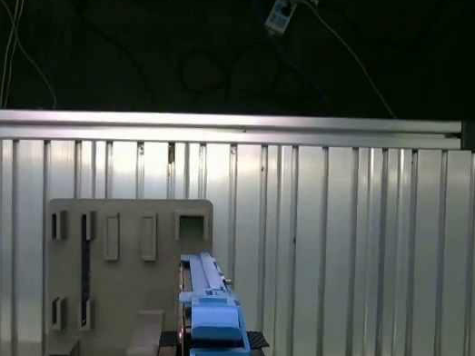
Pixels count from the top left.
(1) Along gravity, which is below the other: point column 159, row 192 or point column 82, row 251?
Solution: Point column 159, row 192
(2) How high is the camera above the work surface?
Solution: 46.6 cm
